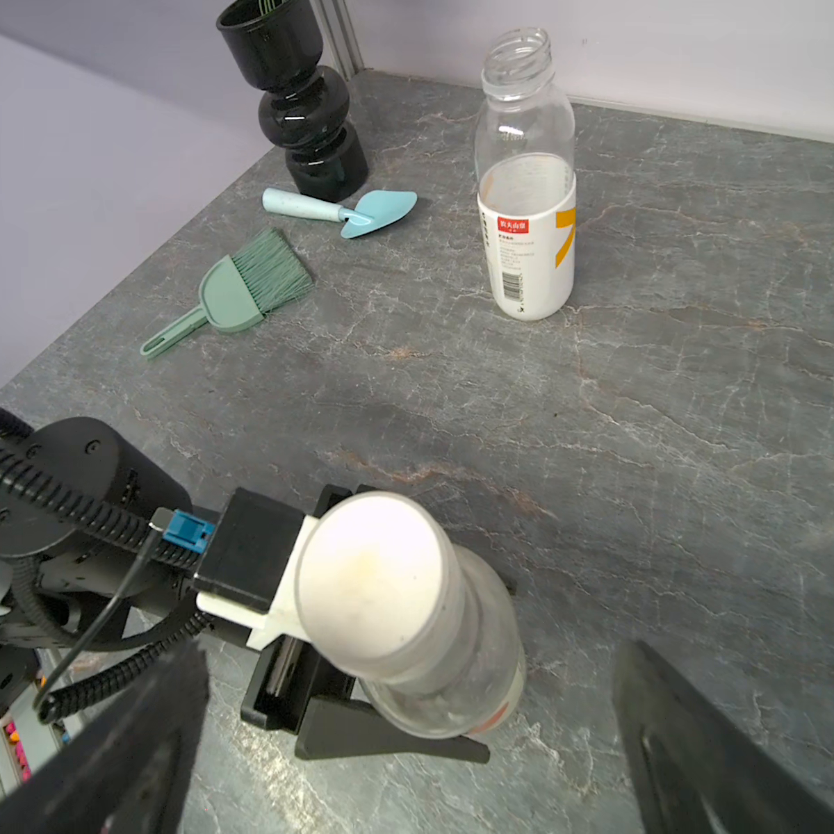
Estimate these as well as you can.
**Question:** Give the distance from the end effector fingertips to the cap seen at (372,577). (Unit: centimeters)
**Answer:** Roughly 2.5 cm.

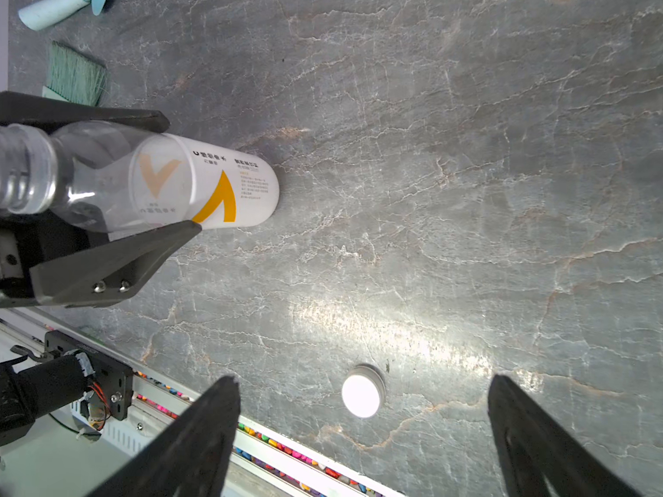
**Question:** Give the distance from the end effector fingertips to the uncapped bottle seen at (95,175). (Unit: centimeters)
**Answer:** Roughly 16.3 cm.

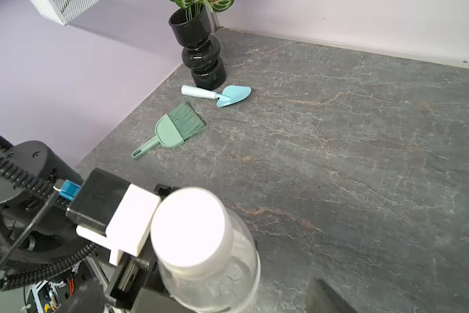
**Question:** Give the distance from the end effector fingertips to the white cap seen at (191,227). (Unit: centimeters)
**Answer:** Roughly 3.1 cm.

